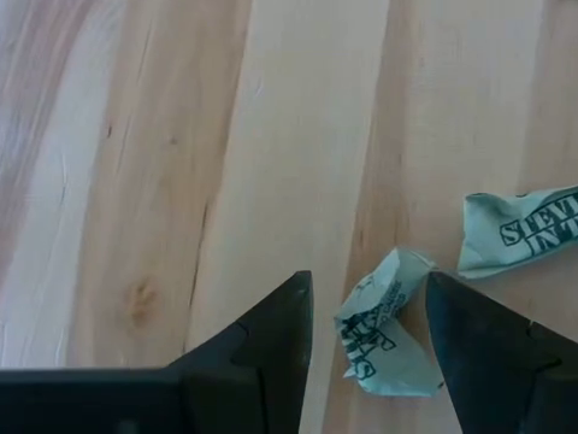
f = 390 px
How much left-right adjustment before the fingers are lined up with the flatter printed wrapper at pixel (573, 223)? Right: 5.2 cm.
